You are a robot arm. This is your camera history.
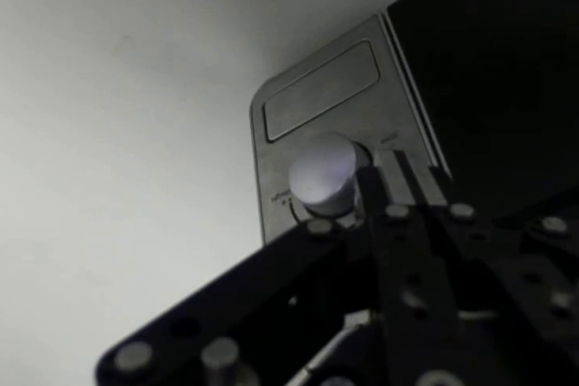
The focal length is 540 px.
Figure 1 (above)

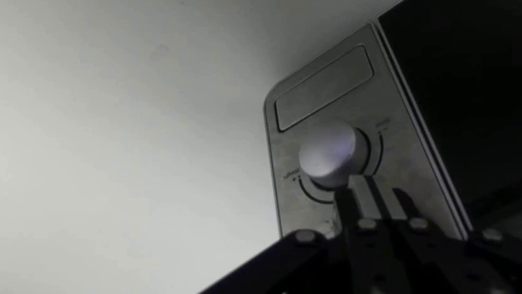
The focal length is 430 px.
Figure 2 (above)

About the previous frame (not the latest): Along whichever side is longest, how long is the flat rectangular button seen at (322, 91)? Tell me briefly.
Measured end to end, the flat rectangular button seen at (322, 91) is approximately 5.8 centimetres.

